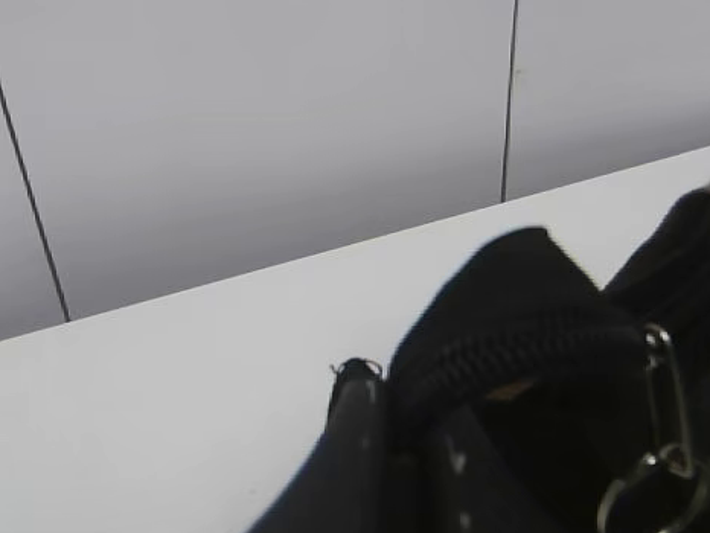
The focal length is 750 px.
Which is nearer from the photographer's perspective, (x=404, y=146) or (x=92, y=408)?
(x=92, y=408)

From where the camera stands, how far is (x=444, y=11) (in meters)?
0.574

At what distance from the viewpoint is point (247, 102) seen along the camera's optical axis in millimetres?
552

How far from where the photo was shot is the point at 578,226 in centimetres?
57.8

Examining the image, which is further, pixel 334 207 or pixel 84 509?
pixel 334 207

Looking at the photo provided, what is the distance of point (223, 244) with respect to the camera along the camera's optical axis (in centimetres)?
60.5

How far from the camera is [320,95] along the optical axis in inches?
22.47

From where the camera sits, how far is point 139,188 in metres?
0.554

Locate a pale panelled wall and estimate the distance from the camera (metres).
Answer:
[282,78], 0.552 metres

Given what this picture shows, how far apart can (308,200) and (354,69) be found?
4.45 inches

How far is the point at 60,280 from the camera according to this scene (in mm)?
568

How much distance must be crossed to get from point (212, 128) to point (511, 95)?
25.9 cm

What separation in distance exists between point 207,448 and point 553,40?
17.19 inches

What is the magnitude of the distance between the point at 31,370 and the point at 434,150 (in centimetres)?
35.2

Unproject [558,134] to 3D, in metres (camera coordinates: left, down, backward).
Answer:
(-0.188, -0.122, -0.680)

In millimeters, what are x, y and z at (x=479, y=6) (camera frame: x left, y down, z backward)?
(-98, -206, -583)

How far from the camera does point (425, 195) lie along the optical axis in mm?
656
